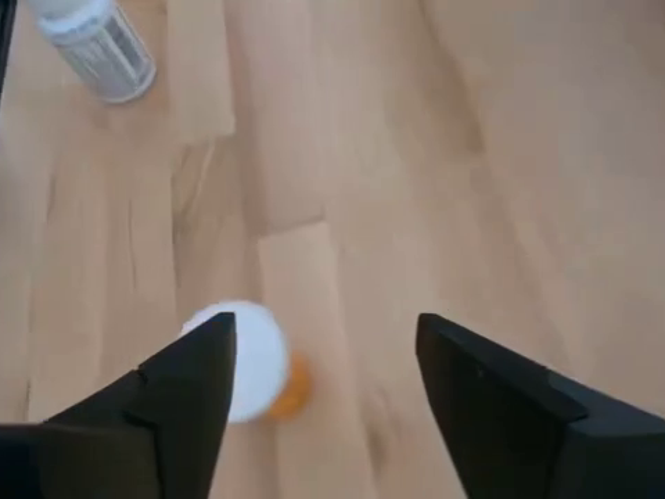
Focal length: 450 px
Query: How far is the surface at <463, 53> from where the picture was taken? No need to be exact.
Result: It's roughly 28 centimeters from the lens.
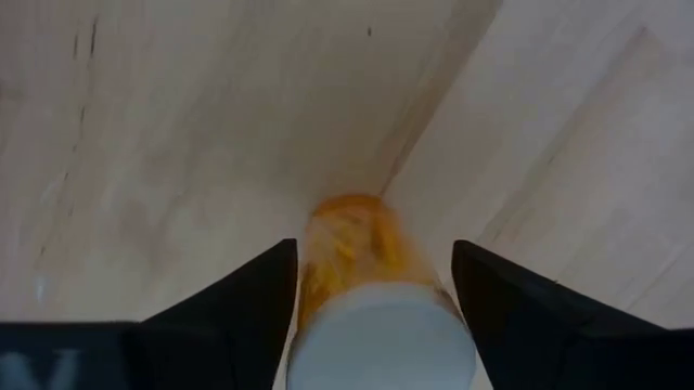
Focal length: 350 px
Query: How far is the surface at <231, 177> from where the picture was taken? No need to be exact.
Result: It's roughly 12 centimeters from the lens.
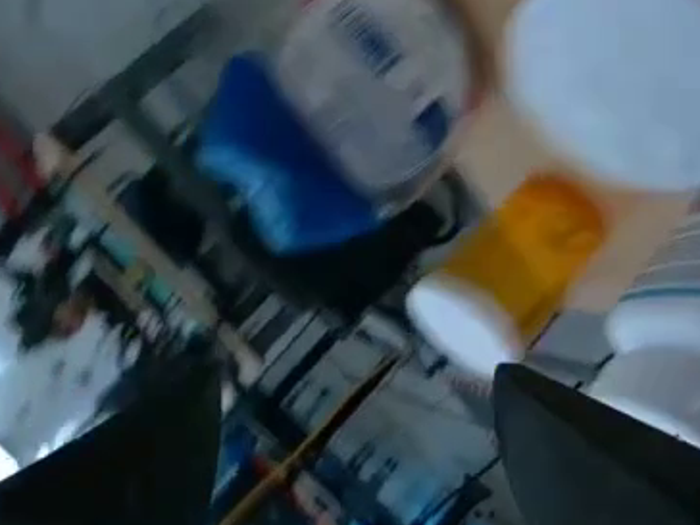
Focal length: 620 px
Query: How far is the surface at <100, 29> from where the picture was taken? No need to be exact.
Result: It's roughly 311 centimeters from the lens.
